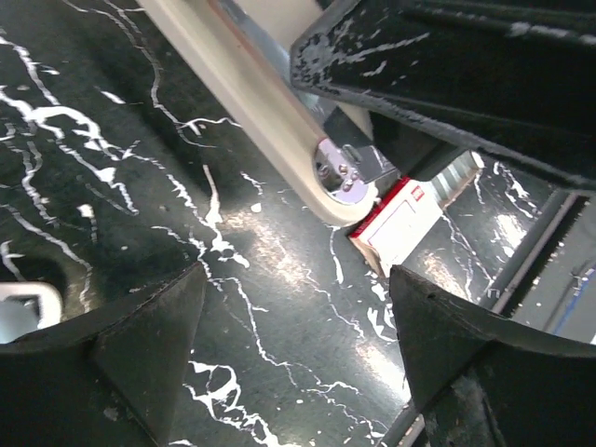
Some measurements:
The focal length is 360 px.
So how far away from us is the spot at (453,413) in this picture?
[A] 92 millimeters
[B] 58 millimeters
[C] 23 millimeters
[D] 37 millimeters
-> [A]
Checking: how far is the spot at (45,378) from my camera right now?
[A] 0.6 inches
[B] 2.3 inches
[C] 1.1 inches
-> [B]
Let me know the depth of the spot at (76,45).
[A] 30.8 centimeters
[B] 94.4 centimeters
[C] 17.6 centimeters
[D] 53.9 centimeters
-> [C]
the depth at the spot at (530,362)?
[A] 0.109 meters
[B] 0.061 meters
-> [B]
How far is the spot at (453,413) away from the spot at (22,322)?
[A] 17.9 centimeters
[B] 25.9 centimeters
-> [A]
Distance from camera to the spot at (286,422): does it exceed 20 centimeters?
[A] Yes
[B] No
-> [A]
